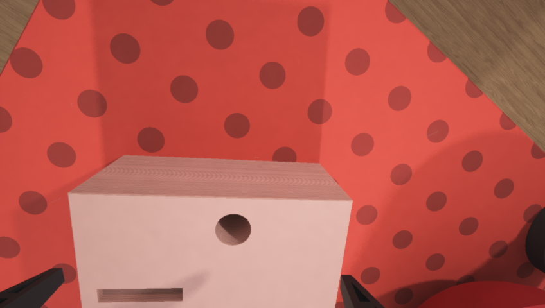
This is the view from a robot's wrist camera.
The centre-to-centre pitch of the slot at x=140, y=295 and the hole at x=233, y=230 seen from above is 6.5 cm.
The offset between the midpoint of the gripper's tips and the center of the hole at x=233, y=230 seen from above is 1.3 cm.
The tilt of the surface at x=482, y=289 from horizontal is 66 degrees.
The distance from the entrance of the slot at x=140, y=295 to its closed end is 0.6 cm.
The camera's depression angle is 73 degrees.
